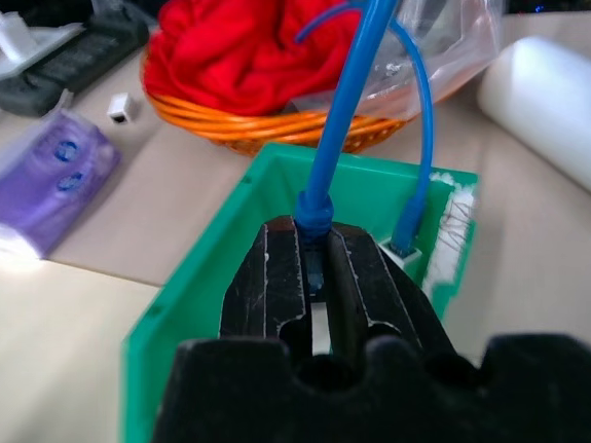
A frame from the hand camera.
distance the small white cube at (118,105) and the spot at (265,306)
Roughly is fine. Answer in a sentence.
The distance from the small white cube at (118,105) to the spot at (265,306) is 457 mm.
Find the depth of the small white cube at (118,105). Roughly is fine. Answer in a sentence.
The small white cube at (118,105) appears at a camera distance of 451 mm.
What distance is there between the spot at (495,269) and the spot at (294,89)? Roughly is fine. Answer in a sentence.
Taking depth into account, the spot at (495,269) and the spot at (294,89) are 168 mm apart.
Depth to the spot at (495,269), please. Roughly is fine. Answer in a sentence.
The spot at (495,269) has a depth from the camera of 241 mm.
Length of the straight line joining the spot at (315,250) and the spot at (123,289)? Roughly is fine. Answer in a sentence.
The direct distance between the spot at (315,250) and the spot at (123,289) works out to 235 mm.
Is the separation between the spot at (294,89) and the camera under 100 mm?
Nope
